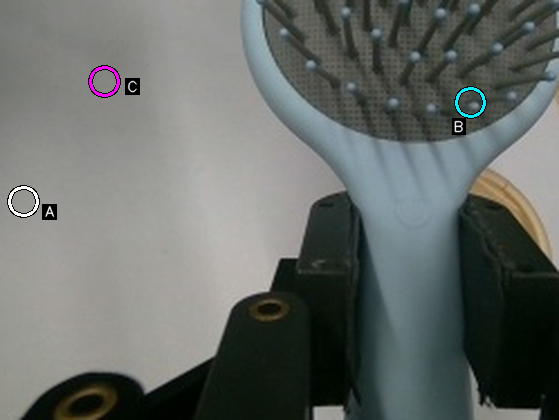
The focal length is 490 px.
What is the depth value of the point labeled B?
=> Around 0.093 metres
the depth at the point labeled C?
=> Around 0.349 metres
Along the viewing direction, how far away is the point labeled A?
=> Around 0.317 metres
